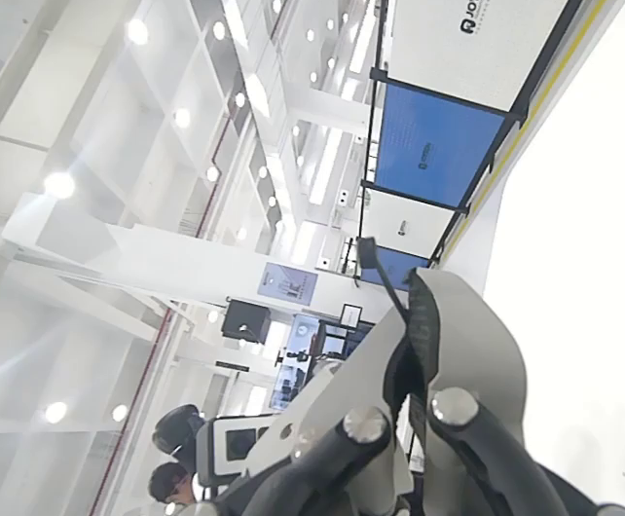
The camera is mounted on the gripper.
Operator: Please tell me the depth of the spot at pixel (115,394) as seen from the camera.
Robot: 7092 millimetres.
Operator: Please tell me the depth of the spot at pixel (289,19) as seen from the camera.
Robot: 7296 millimetres.
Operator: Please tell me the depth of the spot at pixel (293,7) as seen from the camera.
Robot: 7310 millimetres.
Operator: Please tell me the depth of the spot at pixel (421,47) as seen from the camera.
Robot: 2627 millimetres.
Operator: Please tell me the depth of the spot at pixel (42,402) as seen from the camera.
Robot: 6044 millimetres.
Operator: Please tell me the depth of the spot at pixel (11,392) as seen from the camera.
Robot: 5691 millimetres.
